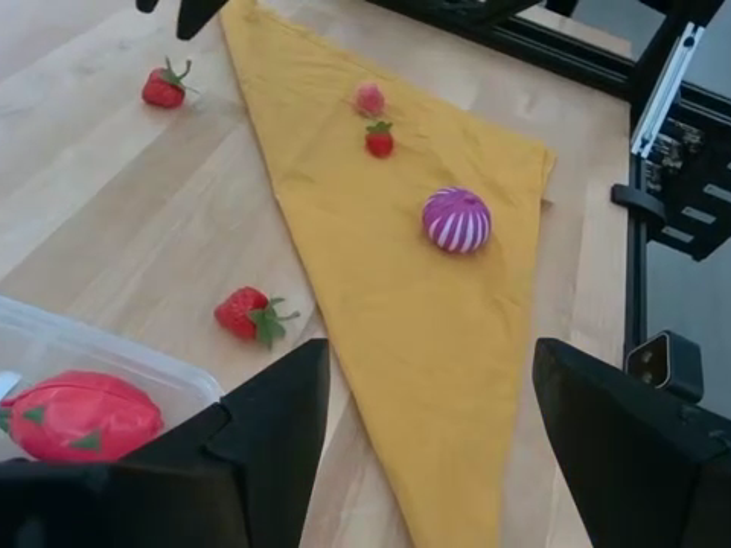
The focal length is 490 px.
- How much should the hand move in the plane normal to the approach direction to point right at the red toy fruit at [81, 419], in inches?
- left 6.2 inches / down 3.4 inches
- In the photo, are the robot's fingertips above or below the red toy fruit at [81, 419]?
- above
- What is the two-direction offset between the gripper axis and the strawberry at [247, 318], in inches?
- left 4.0 inches / down 2.9 inches
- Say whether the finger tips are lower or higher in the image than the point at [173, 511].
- higher
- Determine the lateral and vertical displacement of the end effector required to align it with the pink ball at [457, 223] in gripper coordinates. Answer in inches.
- right 1.5 inches / down 1.3 inches
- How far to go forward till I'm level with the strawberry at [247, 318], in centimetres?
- 18.3 centimetres
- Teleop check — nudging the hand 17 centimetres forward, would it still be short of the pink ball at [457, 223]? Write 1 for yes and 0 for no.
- 1
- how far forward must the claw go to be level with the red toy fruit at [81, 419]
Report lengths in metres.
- 0.097 metres
